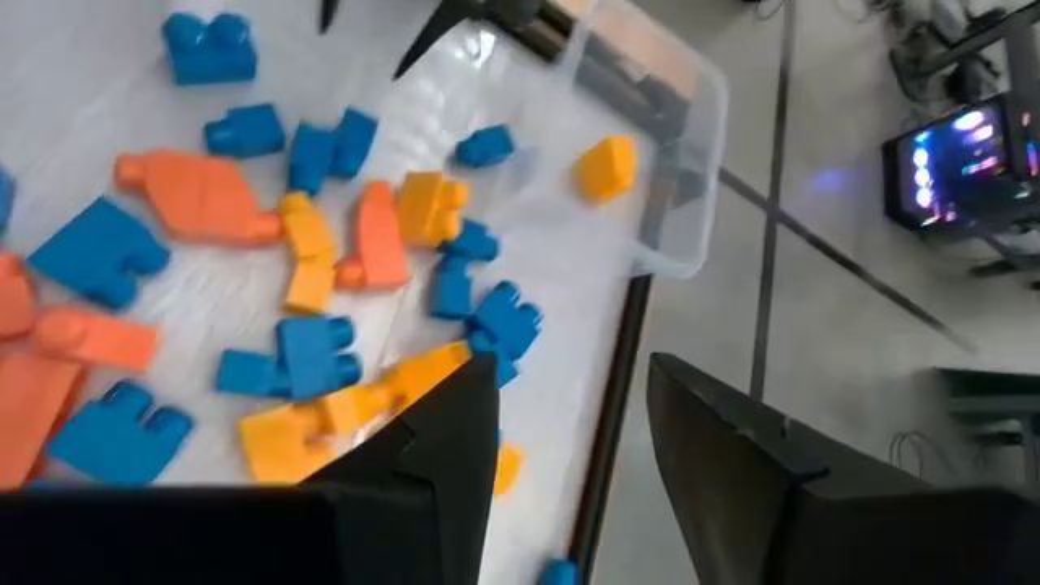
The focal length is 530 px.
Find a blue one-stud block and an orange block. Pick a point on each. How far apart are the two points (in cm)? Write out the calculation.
Blue one-stud block: pixel (103, 249), depth ≈ 36.8 cm
Orange block: pixel (192, 186), depth ≈ 40.3 cm
Offset in the image plane ≈ 6.7 cm
Depth offset = 40.3 - 36.8 = 3.5 cm
Straight-line distance = √(offset in the image plane² + depth offset²) = √(6.7² + 3.5²) = 7.6 cm
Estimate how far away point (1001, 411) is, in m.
2.442
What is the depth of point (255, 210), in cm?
42.7
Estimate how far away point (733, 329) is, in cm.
198.5
